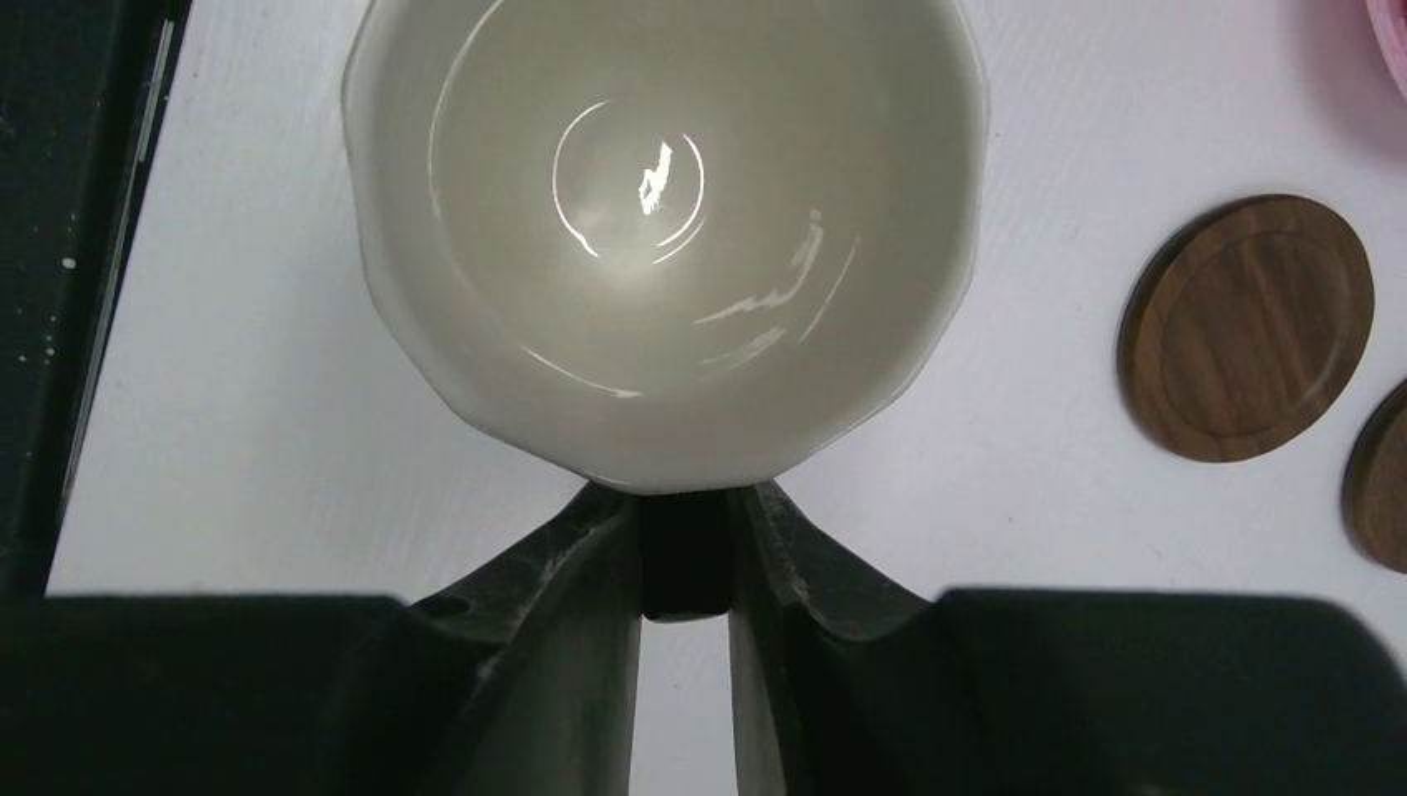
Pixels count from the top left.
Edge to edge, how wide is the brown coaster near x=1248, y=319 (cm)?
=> 8.9
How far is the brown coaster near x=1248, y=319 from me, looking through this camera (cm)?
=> 23.2
